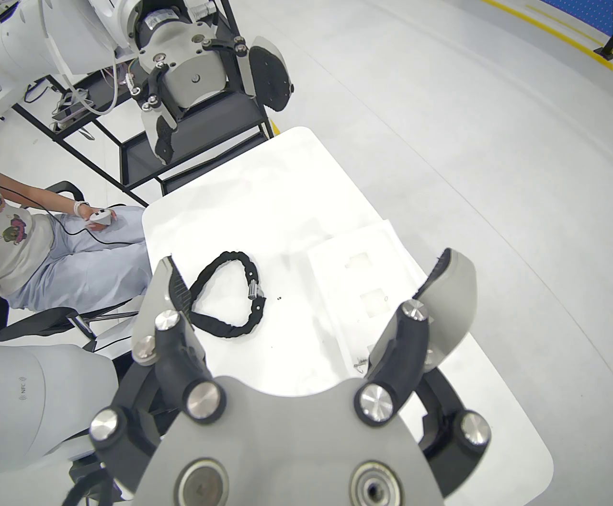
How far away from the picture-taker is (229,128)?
1048 millimetres

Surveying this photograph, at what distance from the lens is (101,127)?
1065 millimetres

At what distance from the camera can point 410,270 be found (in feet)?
1.53

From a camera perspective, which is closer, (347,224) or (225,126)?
(347,224)

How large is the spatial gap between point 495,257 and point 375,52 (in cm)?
173.2

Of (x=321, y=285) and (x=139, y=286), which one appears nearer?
(x=321, y=285)

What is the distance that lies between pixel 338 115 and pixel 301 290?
1.41 metres

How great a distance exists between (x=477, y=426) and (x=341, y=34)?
8.562 ft

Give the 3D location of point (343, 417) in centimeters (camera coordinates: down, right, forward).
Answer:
(4.5, 1.2, 5.7)

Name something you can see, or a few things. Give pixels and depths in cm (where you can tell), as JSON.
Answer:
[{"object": "black metal rack", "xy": [206, 139], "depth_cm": 105.7}, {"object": "chain lock", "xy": [229, 297]}]

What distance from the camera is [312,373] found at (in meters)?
0.46

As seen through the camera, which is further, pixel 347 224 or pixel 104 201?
pixel 104 201

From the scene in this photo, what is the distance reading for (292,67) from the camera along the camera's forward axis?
1.78m

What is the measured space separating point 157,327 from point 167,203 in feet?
2.37

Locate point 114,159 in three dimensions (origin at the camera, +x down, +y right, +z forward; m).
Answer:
(-0.668, -1.455, 1.761)

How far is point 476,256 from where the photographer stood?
1047mm

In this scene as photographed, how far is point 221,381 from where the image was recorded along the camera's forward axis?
0.06m

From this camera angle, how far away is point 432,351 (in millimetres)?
77
